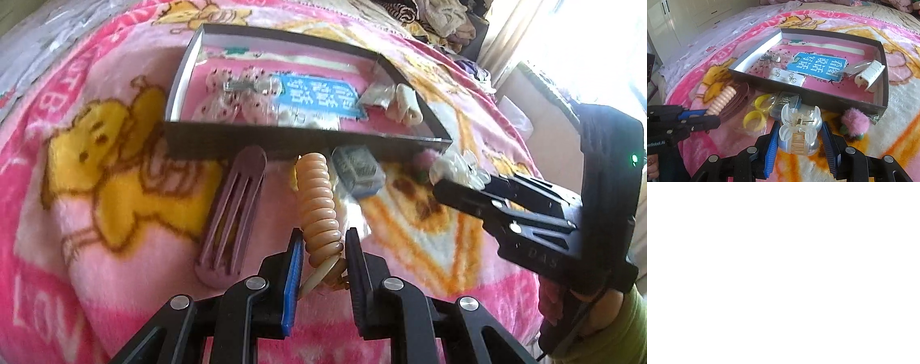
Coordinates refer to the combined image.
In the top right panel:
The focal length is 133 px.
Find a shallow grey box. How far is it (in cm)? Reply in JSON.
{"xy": [808, 94], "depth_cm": 19.0}
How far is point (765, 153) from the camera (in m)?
0.075
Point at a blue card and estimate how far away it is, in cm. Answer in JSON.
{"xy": [819, 65], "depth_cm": 27.6}
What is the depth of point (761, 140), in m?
0.089
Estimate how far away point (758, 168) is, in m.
0.066
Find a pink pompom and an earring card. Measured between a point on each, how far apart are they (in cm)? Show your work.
Pink pompom: pixel (856, 122), depth ~ 15.1 cm
Earring card: pixel (787, 78), depth ~ 23.4 cm
Gap across the image ~ 11.1 cm
Depth gap = 23.4 - 15.1 = 8.3 cm
Straight-line distance = sqrt(gap across the image**2 + depth gap**2) = sqrt(11.1**2 + 8.3**2) = 13.9 cm
